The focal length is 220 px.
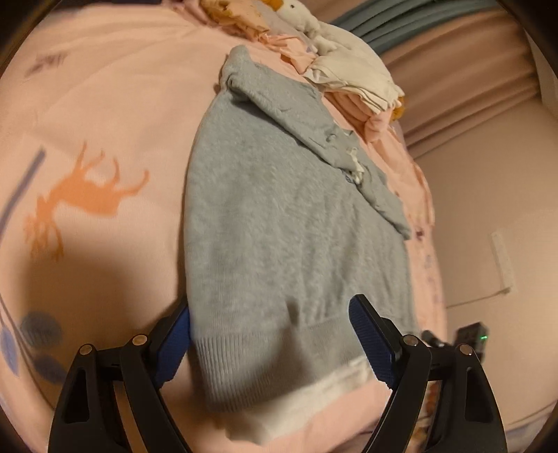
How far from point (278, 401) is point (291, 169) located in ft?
0.662

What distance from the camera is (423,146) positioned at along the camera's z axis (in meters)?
1.365

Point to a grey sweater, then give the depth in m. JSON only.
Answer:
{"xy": [279, 216], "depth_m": 0.174}

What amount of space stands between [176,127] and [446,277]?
1.492m

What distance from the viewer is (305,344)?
0.435 ft

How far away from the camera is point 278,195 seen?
0.184 metres

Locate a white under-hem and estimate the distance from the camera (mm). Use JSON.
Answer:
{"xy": [335, 383], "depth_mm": 132}

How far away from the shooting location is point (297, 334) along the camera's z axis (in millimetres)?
134

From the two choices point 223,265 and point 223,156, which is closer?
point 223,265

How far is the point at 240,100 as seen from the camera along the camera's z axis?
0.660ft

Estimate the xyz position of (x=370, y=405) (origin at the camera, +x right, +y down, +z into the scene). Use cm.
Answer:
(10.5, 18.9, 17.4)

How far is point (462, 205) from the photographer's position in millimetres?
1075

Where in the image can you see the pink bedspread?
(105, 105)

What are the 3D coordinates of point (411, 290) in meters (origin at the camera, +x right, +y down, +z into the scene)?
(0.263, 0.102, 0.362)

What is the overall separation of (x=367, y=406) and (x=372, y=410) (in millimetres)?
19

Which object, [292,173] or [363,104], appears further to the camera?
[363,104]

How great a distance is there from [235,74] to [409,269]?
47.0cm

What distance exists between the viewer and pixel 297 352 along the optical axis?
0.405ft

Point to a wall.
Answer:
(488, 192)

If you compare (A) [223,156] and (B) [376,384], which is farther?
(B) [376,384]

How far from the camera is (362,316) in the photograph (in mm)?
95
